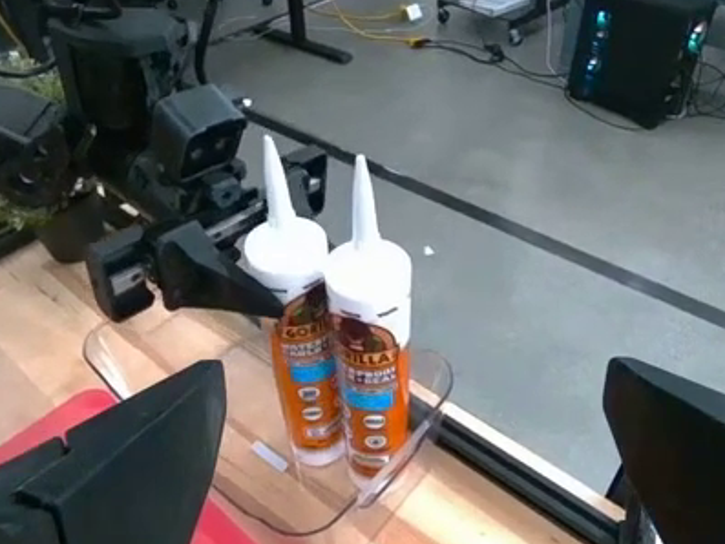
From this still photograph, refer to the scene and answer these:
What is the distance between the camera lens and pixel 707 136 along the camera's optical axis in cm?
251.3

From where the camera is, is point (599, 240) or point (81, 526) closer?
point (81, 526)

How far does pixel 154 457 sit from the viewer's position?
7.8 cm

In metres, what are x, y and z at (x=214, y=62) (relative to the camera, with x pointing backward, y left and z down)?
(-3.244, 0.803, -1.137)

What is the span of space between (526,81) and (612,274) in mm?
1454

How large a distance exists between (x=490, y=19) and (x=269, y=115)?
1608 mm

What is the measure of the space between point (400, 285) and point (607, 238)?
1.886m

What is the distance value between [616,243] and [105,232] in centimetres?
173.8

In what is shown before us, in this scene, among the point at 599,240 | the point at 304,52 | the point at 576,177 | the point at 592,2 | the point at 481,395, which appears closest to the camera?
the point at 481,395

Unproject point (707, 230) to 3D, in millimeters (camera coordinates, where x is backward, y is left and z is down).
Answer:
(-2026, -1194, -142)

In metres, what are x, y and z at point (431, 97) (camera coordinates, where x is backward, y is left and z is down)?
(-2.858, -0.335, -0.838)

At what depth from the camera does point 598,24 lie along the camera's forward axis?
2594mm

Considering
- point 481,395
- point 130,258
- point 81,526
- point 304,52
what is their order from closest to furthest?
point 81,526, point 130,258, point 481,395, point 304,52

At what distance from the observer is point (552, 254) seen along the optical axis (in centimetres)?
196.6

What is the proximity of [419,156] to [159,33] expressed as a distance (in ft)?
7.055

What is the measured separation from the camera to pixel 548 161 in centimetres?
240.4

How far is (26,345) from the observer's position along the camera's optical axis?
1.963 feet

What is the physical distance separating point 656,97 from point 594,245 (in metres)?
0.977

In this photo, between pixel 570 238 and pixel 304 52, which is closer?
pixel 570 238

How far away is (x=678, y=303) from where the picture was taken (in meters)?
1.769

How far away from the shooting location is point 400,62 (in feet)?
10.415

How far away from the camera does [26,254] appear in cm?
70.8
